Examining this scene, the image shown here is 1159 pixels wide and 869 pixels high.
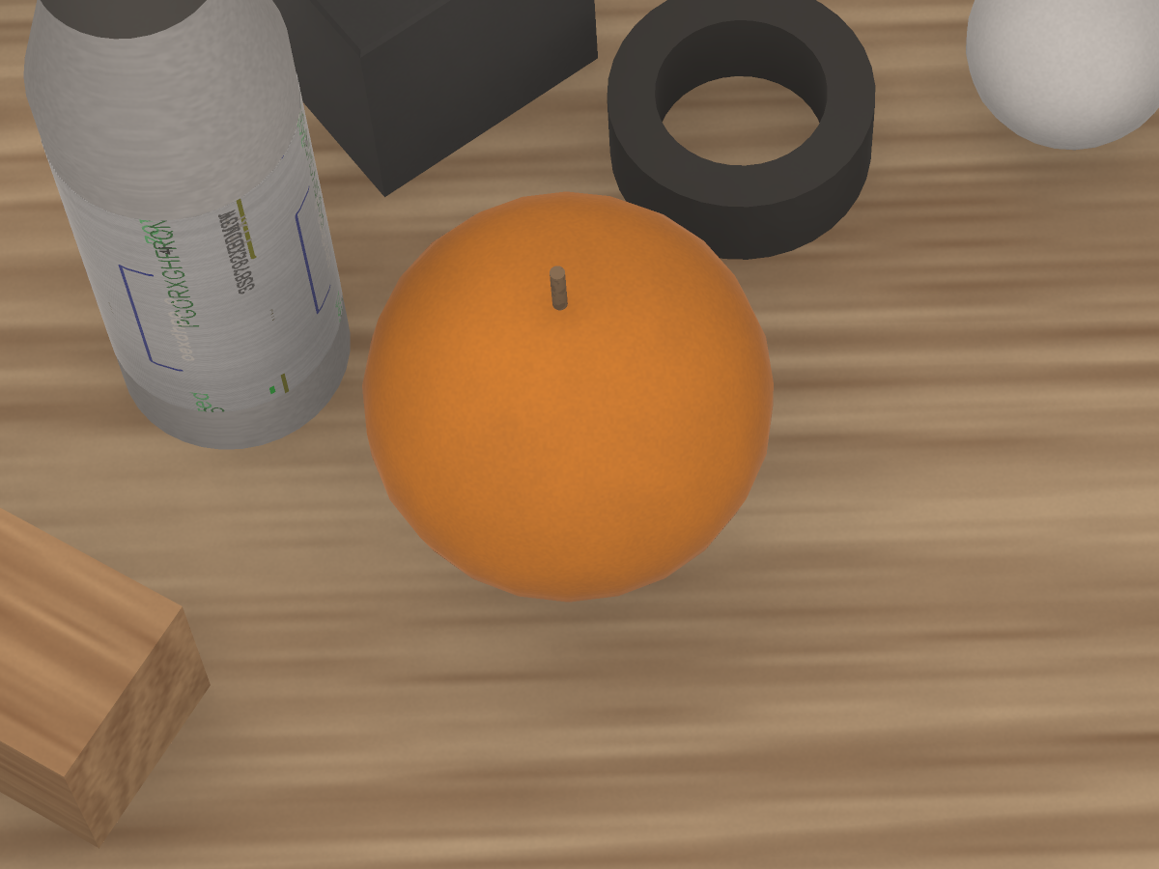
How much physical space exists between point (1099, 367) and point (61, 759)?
0.662 feet

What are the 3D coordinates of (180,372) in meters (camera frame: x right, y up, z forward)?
(-0.070, 0.011, 0.572)

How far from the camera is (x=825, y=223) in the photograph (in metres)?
0.611

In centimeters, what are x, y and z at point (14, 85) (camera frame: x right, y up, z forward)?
(-11.0, 6.8, 63.6)

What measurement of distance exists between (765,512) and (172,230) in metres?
0.125

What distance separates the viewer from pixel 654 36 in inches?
24.12

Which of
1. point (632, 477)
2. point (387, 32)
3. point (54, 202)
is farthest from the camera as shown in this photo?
point (54, 202)

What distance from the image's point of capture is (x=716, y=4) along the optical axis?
2.019ft

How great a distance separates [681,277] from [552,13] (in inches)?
3.46

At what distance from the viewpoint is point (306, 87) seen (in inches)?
24.48

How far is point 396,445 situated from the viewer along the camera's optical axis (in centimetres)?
54.4

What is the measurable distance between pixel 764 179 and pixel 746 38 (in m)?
0.035

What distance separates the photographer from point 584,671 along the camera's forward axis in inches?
22.64

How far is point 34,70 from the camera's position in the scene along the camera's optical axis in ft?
1.685

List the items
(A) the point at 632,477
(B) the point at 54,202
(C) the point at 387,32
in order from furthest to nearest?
(B) the point at 54,202 > (C) the point at 387,32 > (A) the point at 632,477

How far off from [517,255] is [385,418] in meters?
0.035

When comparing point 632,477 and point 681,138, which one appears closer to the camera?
point 632,477

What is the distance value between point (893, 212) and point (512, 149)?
0.242 feet

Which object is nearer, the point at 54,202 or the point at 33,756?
the point at 33,756

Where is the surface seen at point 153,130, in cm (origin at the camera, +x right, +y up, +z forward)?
(-6.6, 4.7, 50.7)

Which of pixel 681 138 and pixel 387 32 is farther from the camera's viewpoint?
pixel 681 138

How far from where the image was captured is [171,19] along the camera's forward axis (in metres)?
0.490

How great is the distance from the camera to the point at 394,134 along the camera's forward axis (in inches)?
23.83
